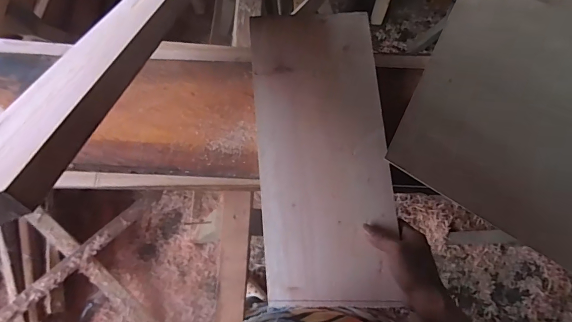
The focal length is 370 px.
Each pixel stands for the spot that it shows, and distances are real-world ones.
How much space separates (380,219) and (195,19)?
142.7 cm

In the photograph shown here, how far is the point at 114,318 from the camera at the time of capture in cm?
138.1

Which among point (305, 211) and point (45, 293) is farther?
point (45, 293)

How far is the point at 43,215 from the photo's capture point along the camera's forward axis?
1246mm

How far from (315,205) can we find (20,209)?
396 millimetres

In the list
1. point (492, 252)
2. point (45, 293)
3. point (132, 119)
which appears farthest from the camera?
point (492, 252)

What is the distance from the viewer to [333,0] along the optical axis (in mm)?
1737

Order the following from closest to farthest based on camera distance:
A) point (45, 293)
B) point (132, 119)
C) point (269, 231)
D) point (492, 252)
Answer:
point (269, 231)
point (132, 119)
point (45, 293)
point (492, 252)

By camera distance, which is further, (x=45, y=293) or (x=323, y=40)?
(x=45, y=293)

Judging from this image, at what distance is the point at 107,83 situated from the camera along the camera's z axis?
0.911 feet

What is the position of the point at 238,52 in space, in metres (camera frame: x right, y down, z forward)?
(-0.088, -0.202, 0.685)

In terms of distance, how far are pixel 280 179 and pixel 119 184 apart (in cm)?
26.8

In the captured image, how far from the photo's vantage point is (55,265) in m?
1.272

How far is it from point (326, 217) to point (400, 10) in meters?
1.389

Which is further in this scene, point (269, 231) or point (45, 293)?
point (45, 293)

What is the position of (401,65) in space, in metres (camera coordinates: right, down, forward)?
(0.201, -0.166, 0.630)

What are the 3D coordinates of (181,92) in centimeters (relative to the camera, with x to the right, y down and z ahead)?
(-17.6, -11.5, 62.0)

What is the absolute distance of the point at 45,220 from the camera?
1.252 m

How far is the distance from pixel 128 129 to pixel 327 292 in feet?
1.319

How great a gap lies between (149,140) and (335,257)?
347 millimetres

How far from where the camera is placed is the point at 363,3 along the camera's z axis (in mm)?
1692

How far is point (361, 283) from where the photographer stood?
1.746ft

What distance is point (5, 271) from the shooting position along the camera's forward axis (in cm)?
125.2
